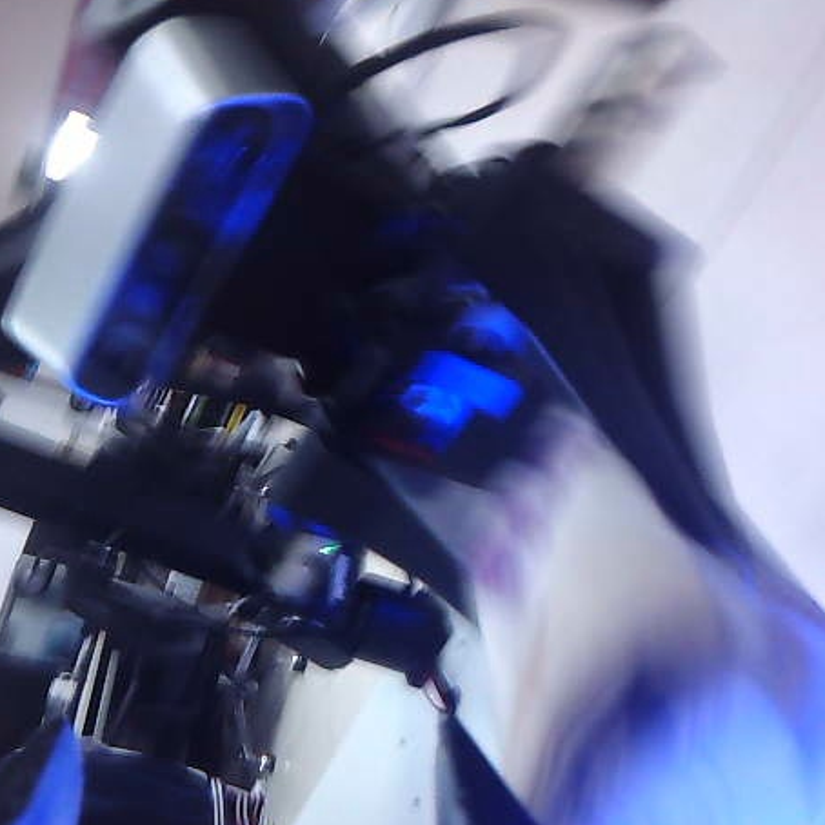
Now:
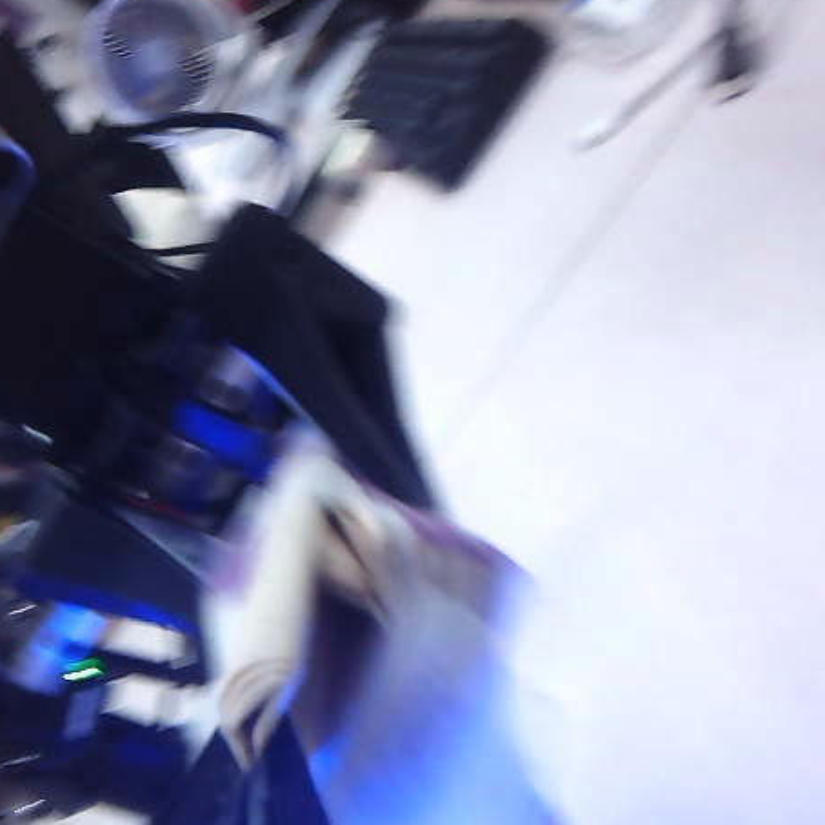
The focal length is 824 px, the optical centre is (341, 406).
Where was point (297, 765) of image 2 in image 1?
on the gripper
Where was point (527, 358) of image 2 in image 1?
[775, 193]
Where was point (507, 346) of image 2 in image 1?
[748, 182]
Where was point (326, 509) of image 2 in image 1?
moved
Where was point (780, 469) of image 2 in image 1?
out of view
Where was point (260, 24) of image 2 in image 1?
out of view
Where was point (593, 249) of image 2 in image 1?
out of view
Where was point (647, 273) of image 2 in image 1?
out of view
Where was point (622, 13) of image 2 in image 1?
out of view
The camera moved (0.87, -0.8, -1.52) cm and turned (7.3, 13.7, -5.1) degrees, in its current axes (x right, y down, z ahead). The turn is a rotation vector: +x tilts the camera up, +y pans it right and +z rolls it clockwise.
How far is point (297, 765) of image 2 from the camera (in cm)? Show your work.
Same point in image 1: it moves with the camera, so can't triangulate
Depth ≈ 8.6 cm
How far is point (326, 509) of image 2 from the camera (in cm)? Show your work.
Same point in image 1: it moved, so can't triangulate
Depth ≈ 13.4 cm
